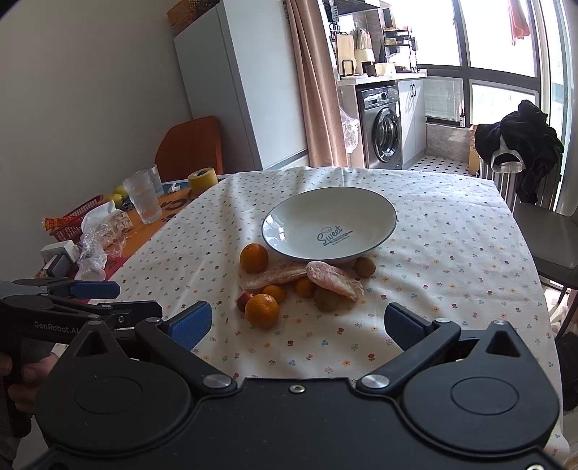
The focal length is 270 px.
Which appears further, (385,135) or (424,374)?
(385,135)

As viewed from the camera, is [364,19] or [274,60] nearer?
[274,60]

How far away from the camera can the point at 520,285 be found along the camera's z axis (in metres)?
0.263

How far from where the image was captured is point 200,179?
0.702 meters

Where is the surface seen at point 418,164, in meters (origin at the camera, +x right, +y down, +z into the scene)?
(1.217, -0.743, 2.438)

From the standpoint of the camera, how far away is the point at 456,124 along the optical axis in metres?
2.309

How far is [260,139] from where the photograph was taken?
3.883ft

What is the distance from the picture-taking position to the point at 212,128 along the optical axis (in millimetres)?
1214

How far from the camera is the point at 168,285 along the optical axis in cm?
40.6

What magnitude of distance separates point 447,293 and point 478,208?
0.233 meters

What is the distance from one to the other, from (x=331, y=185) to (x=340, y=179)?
0.123 ft

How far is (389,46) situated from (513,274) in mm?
2926

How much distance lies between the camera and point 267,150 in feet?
4.044

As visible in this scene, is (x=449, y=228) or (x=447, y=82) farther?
(x=447, y=82)

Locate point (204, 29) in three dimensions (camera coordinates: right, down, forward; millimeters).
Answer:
(-443, -998, 943)

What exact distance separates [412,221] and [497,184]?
103.5 centimetres

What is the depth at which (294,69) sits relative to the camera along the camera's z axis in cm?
118.9

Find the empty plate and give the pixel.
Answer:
(289, 221)
